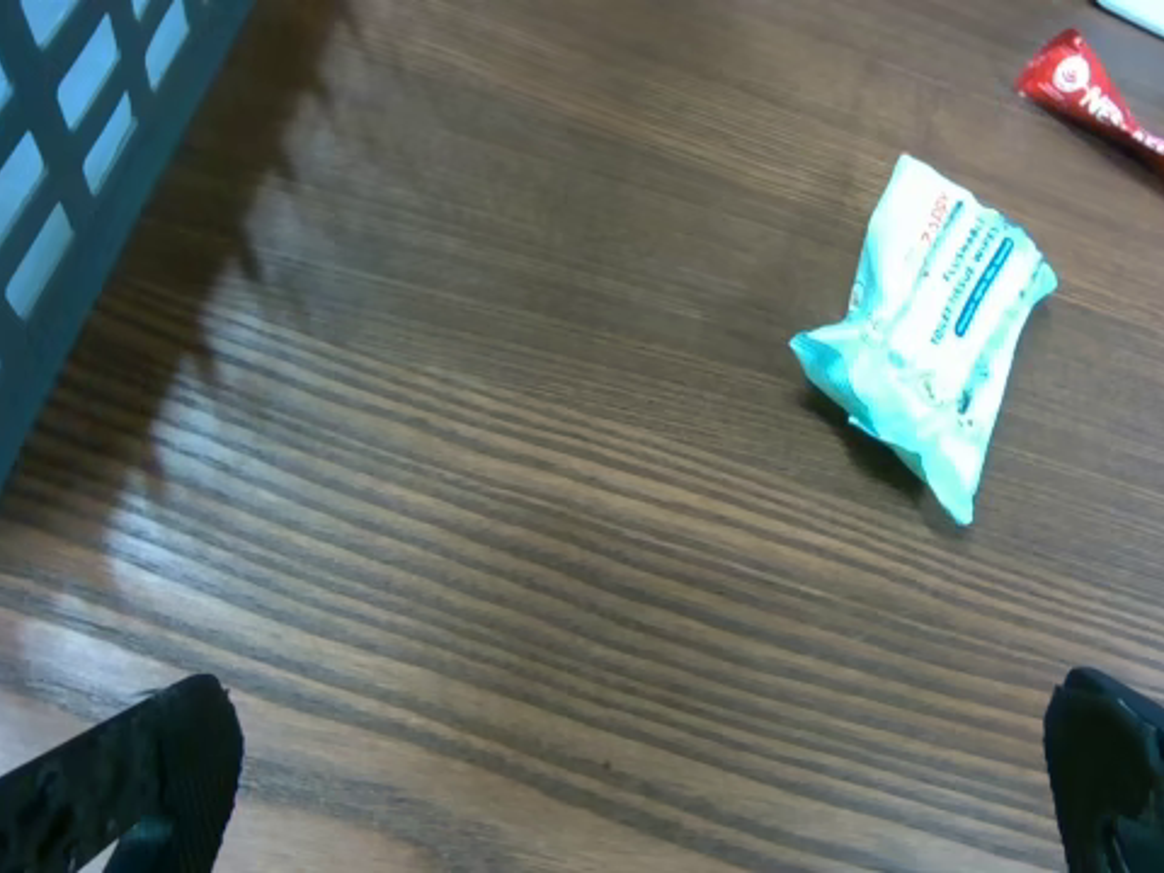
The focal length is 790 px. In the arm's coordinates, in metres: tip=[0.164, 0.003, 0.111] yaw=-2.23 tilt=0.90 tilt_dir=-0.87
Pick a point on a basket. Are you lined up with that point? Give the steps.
Basket: at (32, 93)
Where the gripper would land if lowered vertically: (519, 755)
Offset right in the picture ≈ -0.113 m
Offset up in the picture ≈ 0.115 m
Picture right, in the arm's axes = (cos(yaw), sin(yaw)) = (cos(-2.23), sin(-2.23)) = (-0.612, -0.790)
Picture up, in the arm's axes = (-sin(yaw), cos(yaw)) = (0.790, -0.612)
Move = offset right × picture right + offset up × picture up = -0.113 × (-0.612, -0.790) + 0.115 × (0.790, -0.612) = (0.160, 0.019) m
New position = tip + move = (0.164, 0.003) + (0.160, 0.019) = (0.324, 0.022) m
Distance to move = √(0.160² + 0.019²) = 0.161 m
Lined up (within 0.02 m)? 0.161 ≥ 0.02, so no
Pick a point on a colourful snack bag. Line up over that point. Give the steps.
Colourful snack bag: at (913, 362)
Where the gripper would land if lowered vertically: (519, 755)
Offset right in the picture ≈ 0.116 m
Offset up in the picture ≈ 0.119 m
Picture right, in the arm's axes = (cos(yaw), sin(yaw)) = (cos(-2.23), sin(-2.23)) = (-0.612, -0.790)
Picture up, in the arm's axes = (-sin(yaw), cos(yaw)) = (0.790, -0.612)
Move = offset right × picture right + offset up × picture up = 0.116 × (-0.612, -0.790) + 0.119 × (0.790, -0.612) = (0.023, -0.164) m
New position = tip + move = (0.164, 0.003) + (0.023, -0.164) = (0.187, -0.161) m
Distance to move = √(0.023² + (-0.164)²) = 0.166 m
Lined up before the move (within 0.02 m)? 0.166 ≥ 0.02, so no
